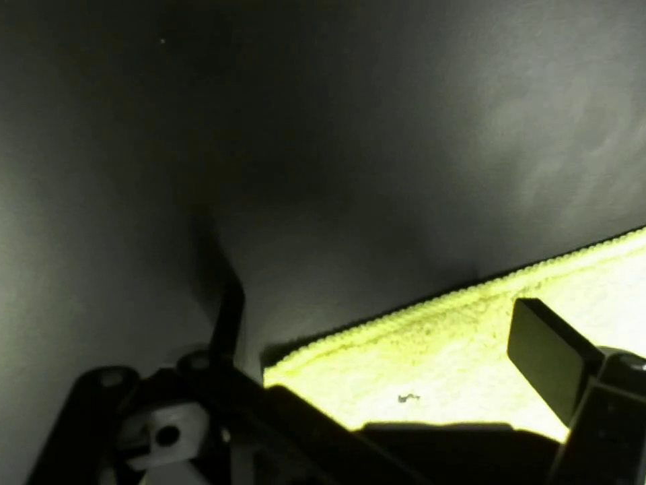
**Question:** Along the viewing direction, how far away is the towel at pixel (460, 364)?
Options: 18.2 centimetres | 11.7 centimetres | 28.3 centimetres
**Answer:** 18.2 centimetres

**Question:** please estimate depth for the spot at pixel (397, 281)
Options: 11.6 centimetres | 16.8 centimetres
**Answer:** 16.8 centimetres

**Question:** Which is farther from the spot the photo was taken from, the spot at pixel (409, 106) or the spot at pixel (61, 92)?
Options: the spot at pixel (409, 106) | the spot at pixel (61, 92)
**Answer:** the spot at pixel (409, 106)

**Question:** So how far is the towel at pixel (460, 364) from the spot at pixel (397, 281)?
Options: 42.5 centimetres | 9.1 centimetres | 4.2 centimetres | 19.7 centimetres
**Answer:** 4.2 centimetres

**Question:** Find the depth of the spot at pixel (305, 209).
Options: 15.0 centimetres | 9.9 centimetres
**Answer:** 15.0 centimetres

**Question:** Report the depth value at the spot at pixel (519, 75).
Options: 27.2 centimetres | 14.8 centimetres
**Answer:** 14.8 centimetres

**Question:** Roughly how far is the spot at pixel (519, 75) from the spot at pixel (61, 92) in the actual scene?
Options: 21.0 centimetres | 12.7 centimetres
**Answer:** 12.7 centimetres

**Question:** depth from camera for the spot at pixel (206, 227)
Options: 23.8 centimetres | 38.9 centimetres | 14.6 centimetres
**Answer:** 14.6 centimetres

